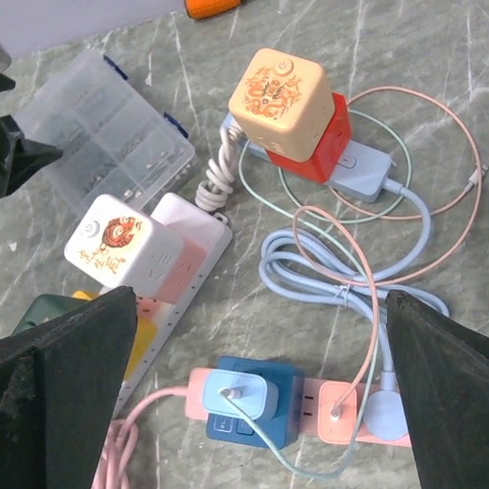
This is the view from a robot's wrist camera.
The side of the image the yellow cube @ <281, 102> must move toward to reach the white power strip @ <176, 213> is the left.
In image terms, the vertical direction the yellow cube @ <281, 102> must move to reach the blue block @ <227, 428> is down.
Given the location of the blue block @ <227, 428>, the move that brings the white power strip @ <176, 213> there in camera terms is 6.4 cm right, 16.2 cm down and 12.4 cm back.
